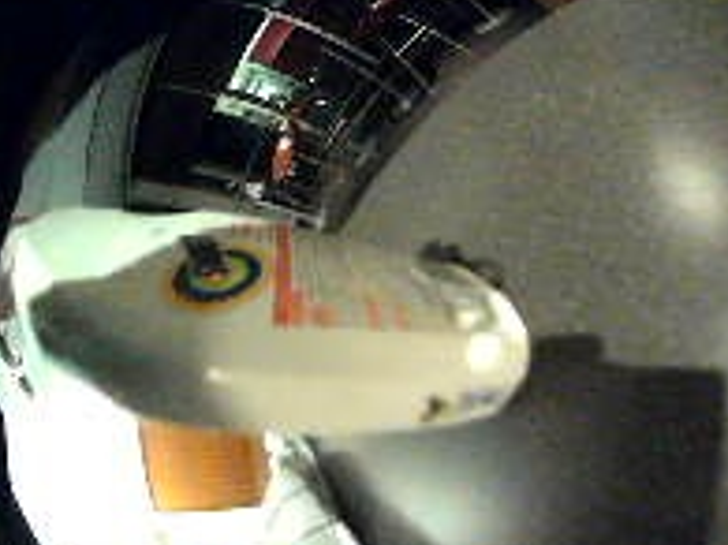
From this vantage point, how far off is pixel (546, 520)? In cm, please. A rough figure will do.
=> I'd say 10 cm.
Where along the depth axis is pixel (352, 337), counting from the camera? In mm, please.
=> Looks like 100 mm.
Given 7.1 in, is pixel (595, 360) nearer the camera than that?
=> Yes.
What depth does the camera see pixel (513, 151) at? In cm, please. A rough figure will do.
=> 18 cm from the camera.
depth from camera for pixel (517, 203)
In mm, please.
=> I'd say 171 mm.
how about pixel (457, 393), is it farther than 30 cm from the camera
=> No.
